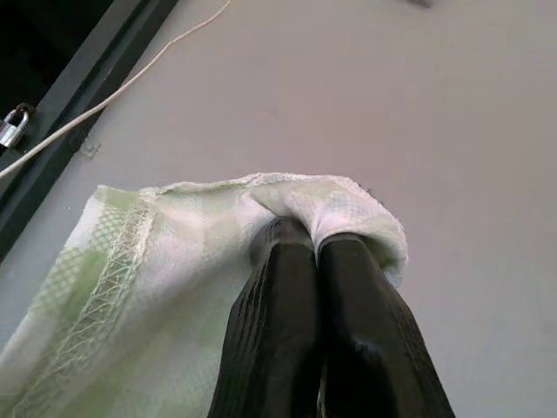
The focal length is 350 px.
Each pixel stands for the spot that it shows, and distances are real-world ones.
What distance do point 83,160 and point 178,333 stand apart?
726mm

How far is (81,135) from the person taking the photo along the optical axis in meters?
0.72

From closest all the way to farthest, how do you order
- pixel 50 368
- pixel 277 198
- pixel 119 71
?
1. pixel 50 368
2. pixel 277 198
3. pixel 119 71

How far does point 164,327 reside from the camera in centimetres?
8.6

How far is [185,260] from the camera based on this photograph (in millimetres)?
88

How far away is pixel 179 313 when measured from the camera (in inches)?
3.48

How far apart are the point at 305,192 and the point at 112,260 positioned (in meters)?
0.05

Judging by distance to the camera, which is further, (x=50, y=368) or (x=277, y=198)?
(x=277, y=198)

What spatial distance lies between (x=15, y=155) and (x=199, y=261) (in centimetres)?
73.5

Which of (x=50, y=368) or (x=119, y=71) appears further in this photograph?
(x=119, y=71)

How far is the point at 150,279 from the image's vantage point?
83 mm

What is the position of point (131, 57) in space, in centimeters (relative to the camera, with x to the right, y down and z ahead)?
(-31.8, -32.1, 76.1)

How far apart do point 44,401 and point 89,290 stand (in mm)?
22

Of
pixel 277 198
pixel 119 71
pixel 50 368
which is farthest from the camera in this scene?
pixel 119 71

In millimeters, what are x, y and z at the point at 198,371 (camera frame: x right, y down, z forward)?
(-21, 43, 91)

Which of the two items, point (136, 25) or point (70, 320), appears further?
point (136, 25)

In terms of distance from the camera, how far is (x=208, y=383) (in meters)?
0.09

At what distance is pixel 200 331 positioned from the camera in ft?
0.30

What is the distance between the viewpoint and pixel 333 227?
0.262 feet

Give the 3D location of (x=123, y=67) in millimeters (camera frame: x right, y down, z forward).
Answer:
(-333, -296, 752)

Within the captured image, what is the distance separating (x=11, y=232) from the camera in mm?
654

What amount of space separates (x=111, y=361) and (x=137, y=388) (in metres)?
0.01

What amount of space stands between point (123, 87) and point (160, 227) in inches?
28.90
